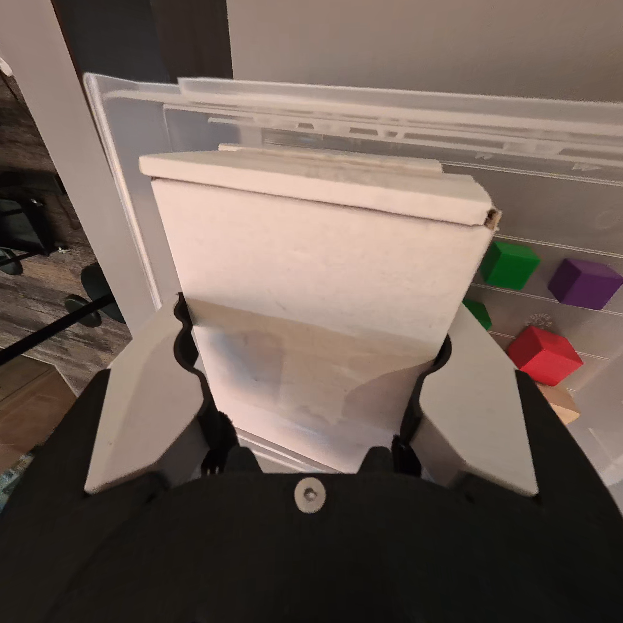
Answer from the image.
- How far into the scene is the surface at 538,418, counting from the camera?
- Around 6.7 cm.
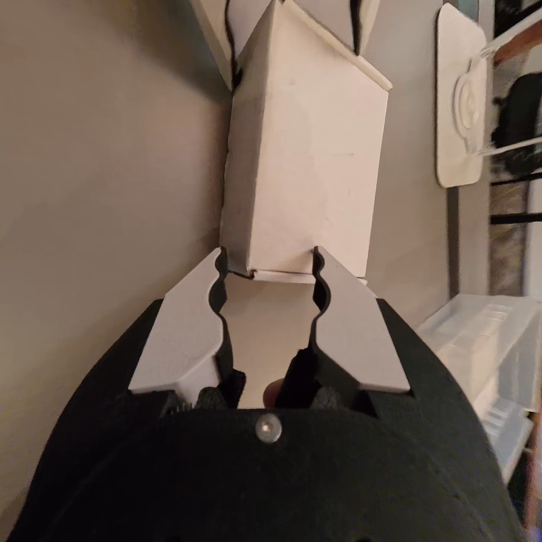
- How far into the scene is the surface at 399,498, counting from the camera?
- Around 4.0 cm.
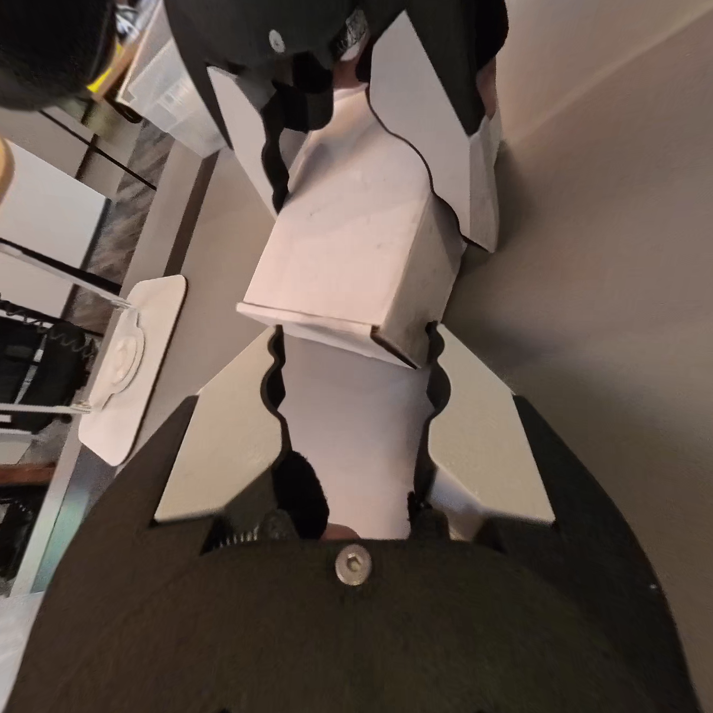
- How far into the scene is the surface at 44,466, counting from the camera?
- Around 196.1 cm.
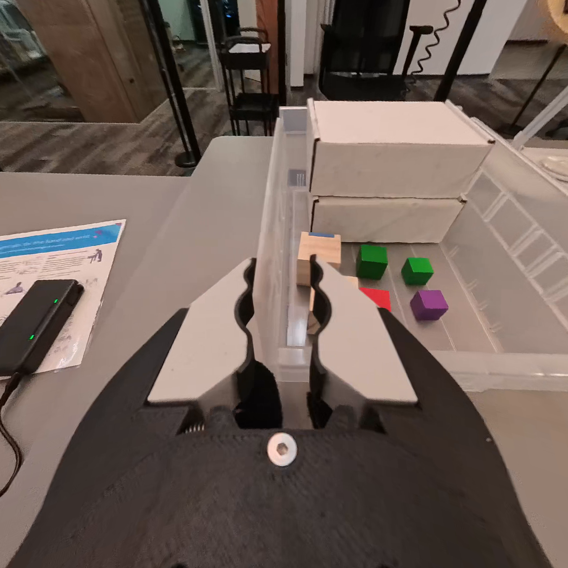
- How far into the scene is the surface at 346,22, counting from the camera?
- Around 152.5 cm.
